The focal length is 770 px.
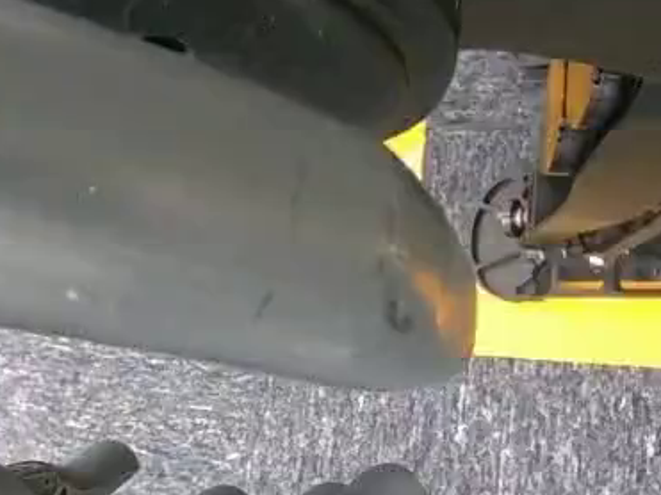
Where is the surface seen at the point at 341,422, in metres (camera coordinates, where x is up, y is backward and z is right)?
(-0.157, -0.688, 0.008)

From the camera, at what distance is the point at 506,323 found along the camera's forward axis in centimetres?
62.8

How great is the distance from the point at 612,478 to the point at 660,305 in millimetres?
127

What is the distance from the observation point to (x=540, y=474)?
1.943 feet

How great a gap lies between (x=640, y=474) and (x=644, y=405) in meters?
0.048

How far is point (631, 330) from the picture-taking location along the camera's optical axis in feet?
1.908

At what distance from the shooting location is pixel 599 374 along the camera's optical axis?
1.927 feet

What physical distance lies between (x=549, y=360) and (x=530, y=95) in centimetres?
21.3

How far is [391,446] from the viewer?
0.660 m

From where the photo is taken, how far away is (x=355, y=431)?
67.9 centimetres

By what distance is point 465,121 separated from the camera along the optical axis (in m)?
0.681

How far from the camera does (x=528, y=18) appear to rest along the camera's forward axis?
199 mm

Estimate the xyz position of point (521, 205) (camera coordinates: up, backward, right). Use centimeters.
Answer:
(2.9, -58.6, 13.5)

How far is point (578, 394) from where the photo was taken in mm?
592

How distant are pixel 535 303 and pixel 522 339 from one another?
0.029 m

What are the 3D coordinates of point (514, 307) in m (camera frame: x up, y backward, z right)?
(-0.048, -0.629, 0.141)
